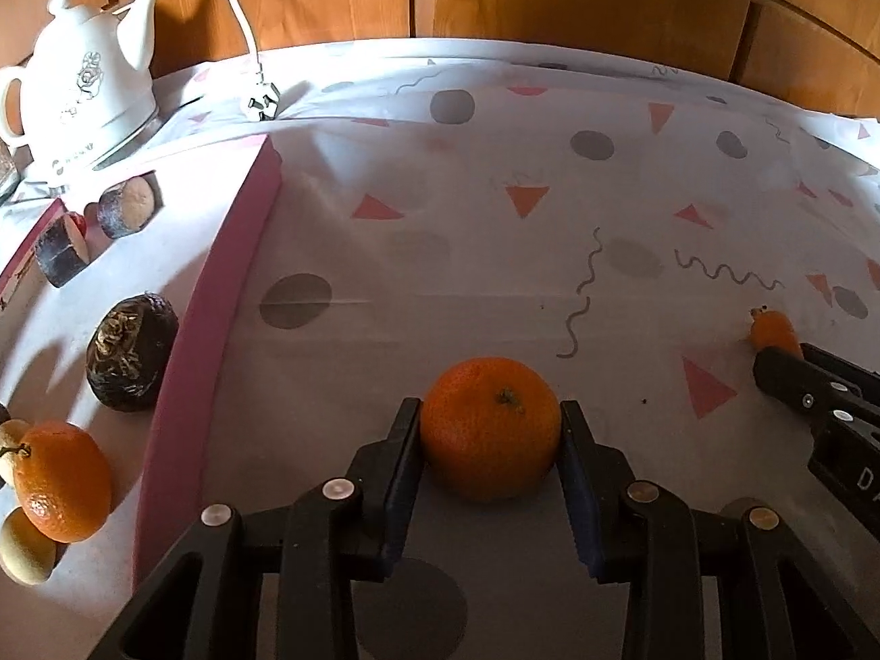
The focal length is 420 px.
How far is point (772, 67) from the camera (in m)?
0.377
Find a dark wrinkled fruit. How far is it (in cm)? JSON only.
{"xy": [131, 348], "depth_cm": 9.7}
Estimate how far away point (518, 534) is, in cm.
10.0
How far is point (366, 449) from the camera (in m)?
0.091
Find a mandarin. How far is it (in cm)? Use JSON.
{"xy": [490, 426], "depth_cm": 9.3}
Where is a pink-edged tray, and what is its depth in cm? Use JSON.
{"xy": [222, 290], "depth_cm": 12.9}
